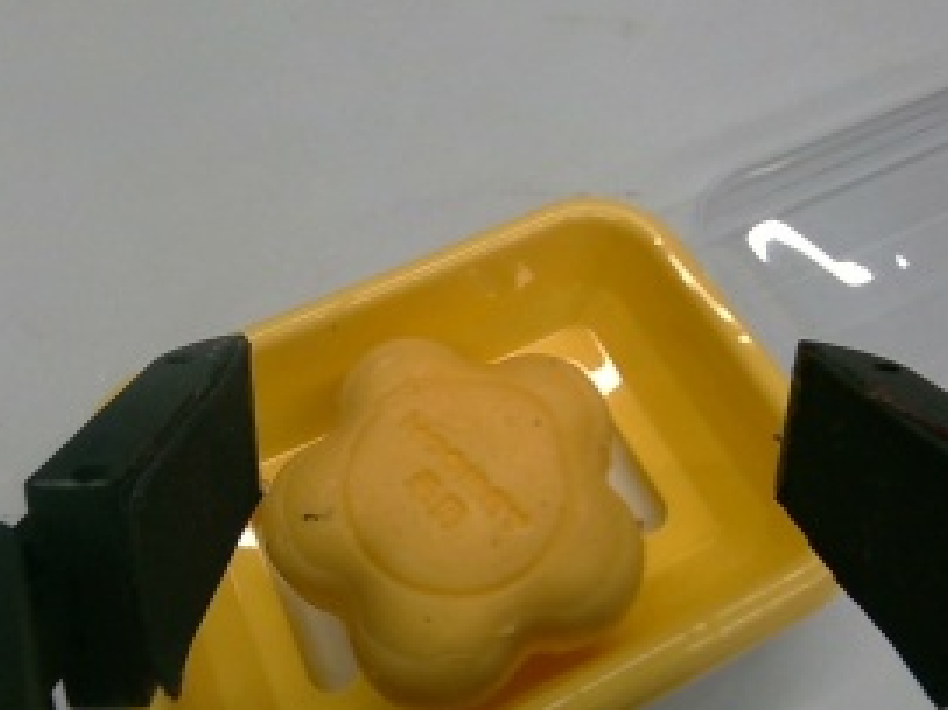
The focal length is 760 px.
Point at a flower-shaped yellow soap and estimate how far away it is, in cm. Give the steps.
Pixel: (446, 522)
Endpoints: (350, 375), (575, 647)
Apparent size = √((575 − 350)² + (647 − 375)²) = 353 px
Real size ≈ 6.0 cm
Distance from the camera = focal length × real size / apparent size = 760 × 6.0 / 353 = 12.9 cm
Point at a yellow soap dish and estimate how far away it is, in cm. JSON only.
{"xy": [575, 285], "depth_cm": 17.5}
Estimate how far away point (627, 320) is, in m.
0.172
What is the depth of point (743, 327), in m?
0.149
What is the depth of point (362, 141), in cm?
22.3
